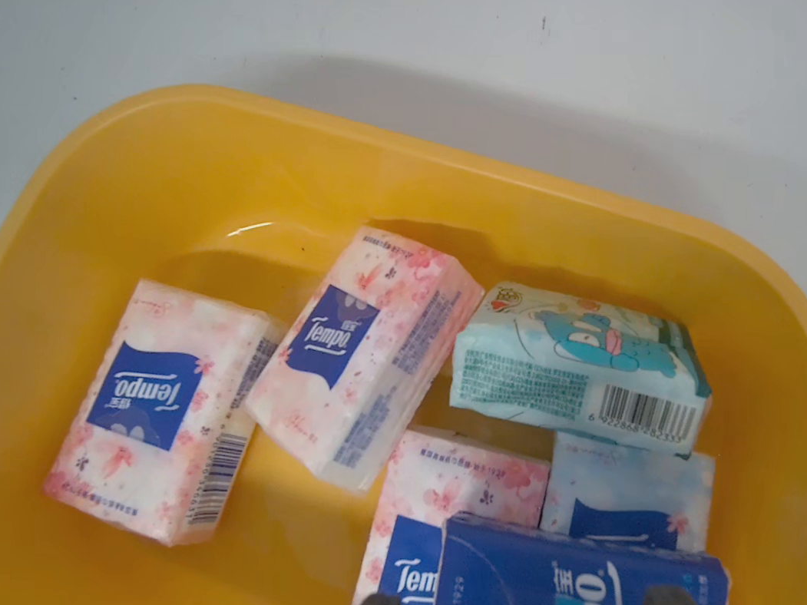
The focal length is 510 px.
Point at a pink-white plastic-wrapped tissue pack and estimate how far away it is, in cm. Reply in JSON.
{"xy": [147, 461], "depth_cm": 16.9}
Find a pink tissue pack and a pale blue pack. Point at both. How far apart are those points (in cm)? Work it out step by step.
Pink tissue pack: at (449, 474), depth ≈ 16.0 cm
Pale blue pack: at (562, 362), depth ≈ 15.1 cm
Difference across the image ≈ 4.7 cm
Depth difference = 16.0 − 15.1 = 0.9 cm
Straight-line distance = √(difference across the image² + depth difference²) = √(4.7² + 0.9²) = 4.8 cm
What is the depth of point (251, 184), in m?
0.199
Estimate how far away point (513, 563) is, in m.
0.131
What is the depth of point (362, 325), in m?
0.161
